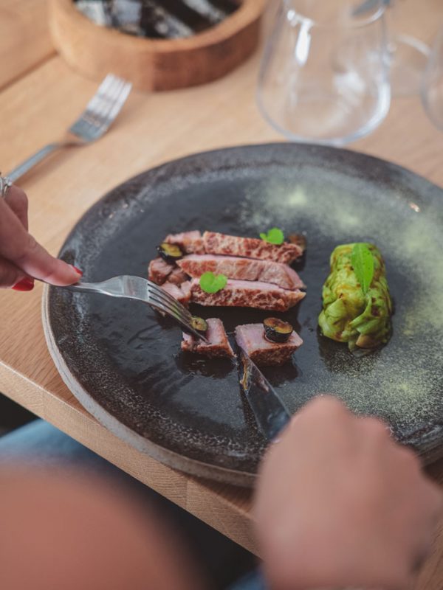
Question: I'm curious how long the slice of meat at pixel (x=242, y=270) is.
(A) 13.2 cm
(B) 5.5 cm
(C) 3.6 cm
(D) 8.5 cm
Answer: (D)

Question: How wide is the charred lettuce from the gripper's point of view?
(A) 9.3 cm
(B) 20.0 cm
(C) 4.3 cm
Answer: (C)

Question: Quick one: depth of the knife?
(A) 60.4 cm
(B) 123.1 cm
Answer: (A)

